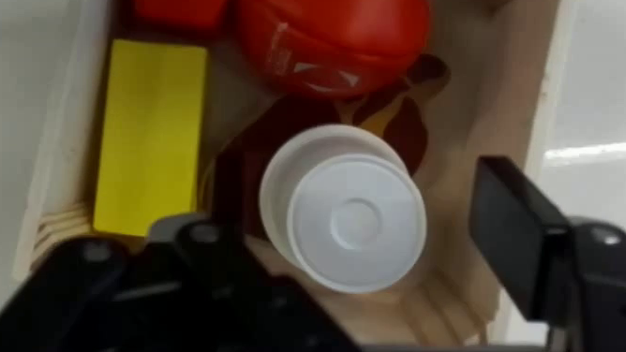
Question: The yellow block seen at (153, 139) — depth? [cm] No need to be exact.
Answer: 21

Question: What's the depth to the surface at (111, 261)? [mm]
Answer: 112

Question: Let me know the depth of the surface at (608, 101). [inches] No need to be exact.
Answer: 10

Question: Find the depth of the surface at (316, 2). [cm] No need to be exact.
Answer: 19

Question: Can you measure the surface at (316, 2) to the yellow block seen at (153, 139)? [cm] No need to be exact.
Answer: 7

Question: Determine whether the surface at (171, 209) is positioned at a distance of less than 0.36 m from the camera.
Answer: yes

